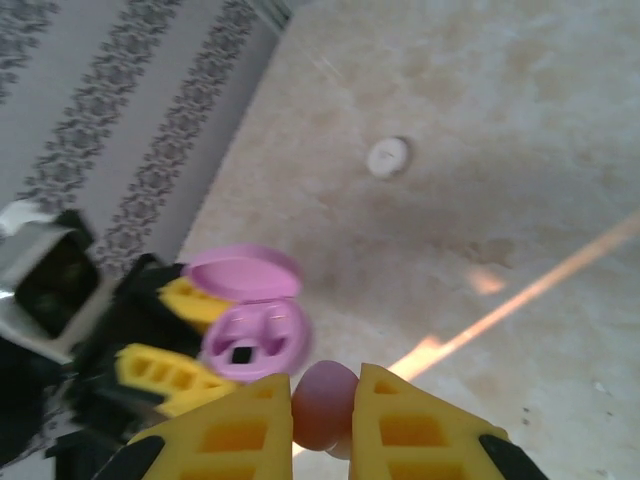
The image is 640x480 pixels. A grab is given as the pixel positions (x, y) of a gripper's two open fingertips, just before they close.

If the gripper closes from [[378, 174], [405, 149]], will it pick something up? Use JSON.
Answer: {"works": false, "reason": "too_narrow"}

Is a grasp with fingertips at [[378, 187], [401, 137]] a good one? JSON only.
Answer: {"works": true}

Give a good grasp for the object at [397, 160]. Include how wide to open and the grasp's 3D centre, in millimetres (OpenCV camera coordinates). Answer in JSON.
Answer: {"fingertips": [[369, 183], [414, 140]], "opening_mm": 70, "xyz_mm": [83, -95, 457]}

